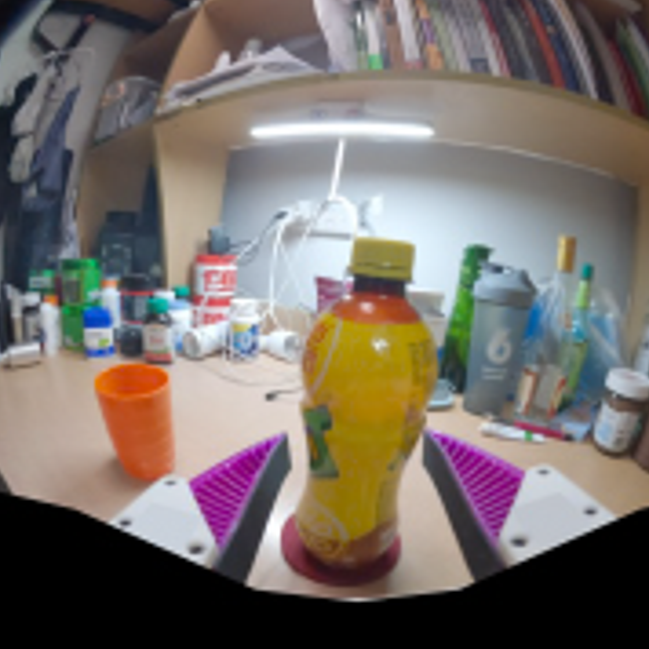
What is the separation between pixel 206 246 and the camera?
74.2cm

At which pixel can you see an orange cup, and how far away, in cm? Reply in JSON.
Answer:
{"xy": [136, 417], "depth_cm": 21.1}

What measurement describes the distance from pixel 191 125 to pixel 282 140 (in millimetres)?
226

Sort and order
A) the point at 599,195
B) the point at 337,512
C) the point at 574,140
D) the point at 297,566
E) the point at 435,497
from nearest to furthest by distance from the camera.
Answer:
the point at 337,512, the point at 297,566, the point at 435,497, the point at 574,140, the point at 599,195

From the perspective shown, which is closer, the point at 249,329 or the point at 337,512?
the point at 337,512

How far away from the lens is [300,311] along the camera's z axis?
2.274ft

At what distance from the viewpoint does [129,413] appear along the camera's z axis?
8.13 inches

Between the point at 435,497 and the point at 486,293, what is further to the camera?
the point at 486,293

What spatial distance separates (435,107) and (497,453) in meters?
0.49

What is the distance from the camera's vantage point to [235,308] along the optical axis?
1.824 feet

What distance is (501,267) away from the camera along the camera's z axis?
15.96 inches

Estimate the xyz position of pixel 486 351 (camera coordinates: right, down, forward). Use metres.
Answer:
(0.224, 0.040, 0.403)

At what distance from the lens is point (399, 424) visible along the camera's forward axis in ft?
0.39

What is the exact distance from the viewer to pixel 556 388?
35.7cm

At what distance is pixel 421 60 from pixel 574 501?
494 mm

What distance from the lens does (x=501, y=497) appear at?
7.8cm

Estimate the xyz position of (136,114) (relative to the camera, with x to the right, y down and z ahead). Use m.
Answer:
(-0.482, -0.496, 0.537)

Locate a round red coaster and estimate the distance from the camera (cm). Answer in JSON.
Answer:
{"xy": [348, 574], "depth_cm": 16.5}

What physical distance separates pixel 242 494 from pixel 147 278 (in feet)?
2.07

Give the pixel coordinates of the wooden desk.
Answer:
(60, 490)
